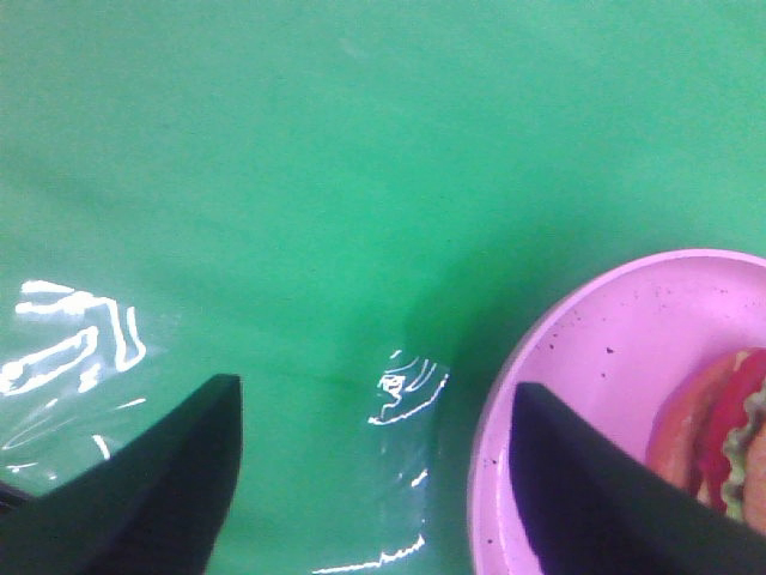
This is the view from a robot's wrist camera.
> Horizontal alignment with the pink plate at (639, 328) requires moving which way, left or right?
Right.
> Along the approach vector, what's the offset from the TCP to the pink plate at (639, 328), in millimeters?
Around 143 mm.
